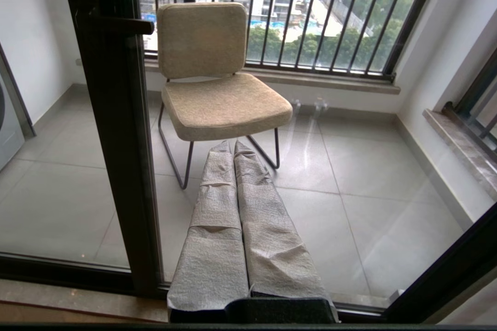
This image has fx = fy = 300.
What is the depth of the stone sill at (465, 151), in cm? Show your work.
Real size ≈ 11.6 cm
Edges: (458, 158), (475, 144)
Size in the image = √((475 - 458)² + (158 - 144)²) = 22 px
Distance from the camera = focal length × real size / size in the image = 300 × 11.6 / 22 = 158.2 cm
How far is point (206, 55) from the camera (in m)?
1.665
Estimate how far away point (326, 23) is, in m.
1.965
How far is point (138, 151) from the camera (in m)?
0.632
